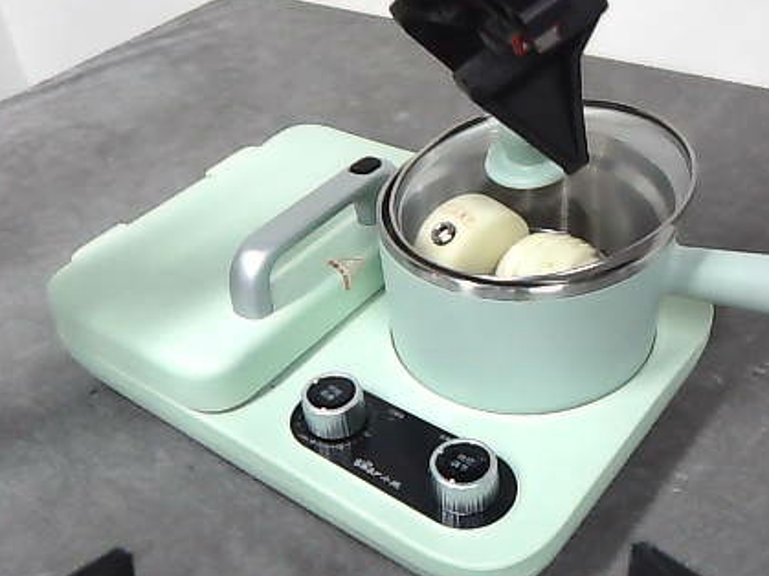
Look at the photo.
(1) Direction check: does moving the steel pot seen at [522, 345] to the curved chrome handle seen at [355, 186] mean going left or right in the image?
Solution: left
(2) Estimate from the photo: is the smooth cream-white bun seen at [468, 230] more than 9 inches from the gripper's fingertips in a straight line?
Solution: yes
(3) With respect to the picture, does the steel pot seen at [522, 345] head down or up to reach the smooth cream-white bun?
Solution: up
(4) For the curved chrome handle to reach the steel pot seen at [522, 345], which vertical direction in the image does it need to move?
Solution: down
